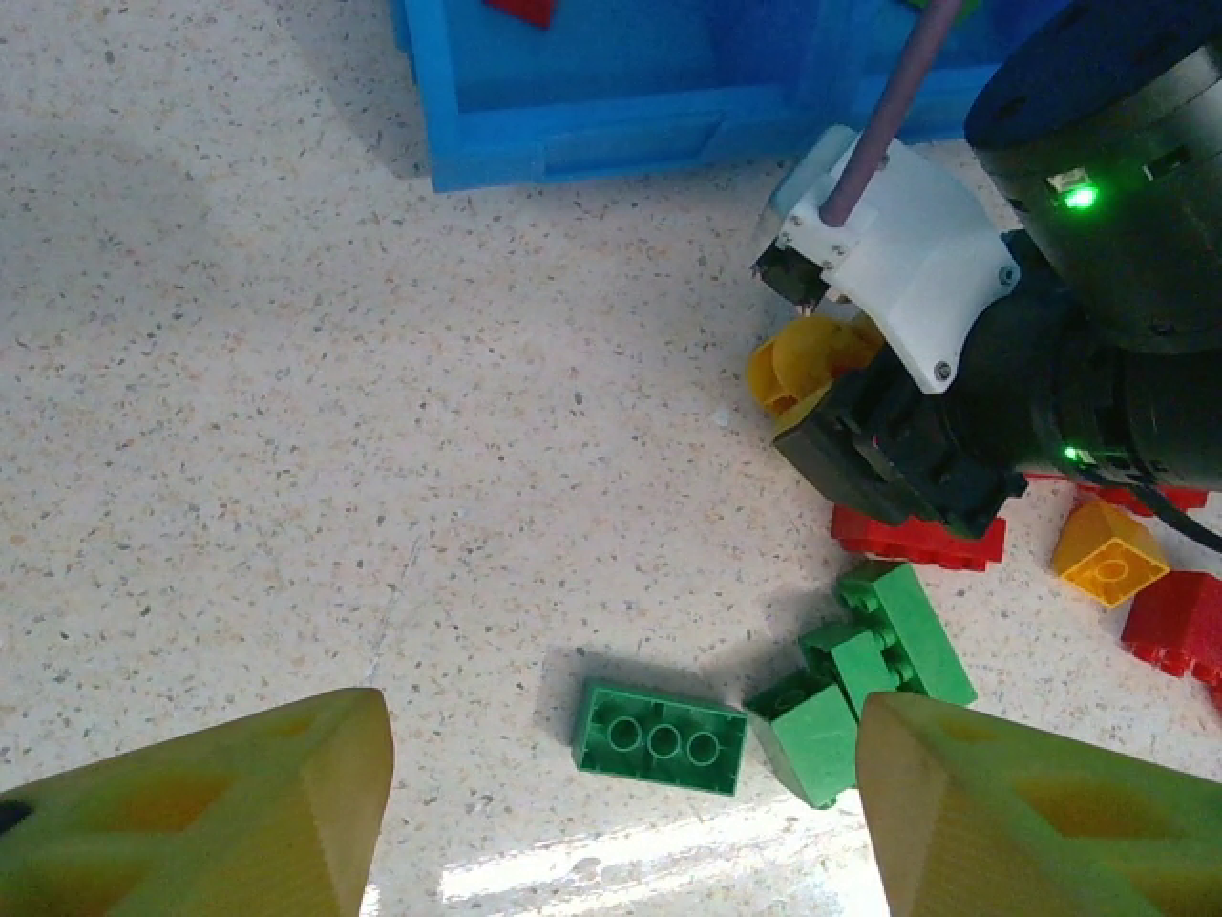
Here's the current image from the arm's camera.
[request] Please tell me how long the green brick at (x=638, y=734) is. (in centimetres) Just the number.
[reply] 6.7
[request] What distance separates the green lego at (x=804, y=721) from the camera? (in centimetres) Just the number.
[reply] 28.8
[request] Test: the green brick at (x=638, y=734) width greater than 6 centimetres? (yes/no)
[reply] No.
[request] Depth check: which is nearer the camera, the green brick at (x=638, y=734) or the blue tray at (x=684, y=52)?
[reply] green brick
